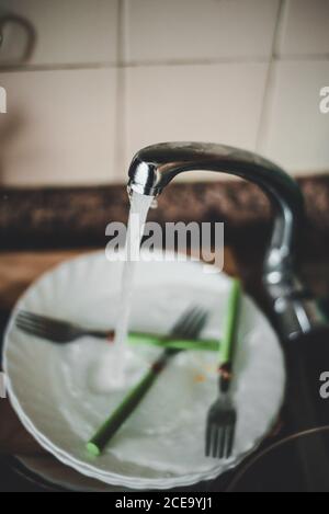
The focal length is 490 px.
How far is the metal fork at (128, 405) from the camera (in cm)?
50.2
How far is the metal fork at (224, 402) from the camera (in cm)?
49.0
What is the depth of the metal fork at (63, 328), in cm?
54.0
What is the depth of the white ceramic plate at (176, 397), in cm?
51.2
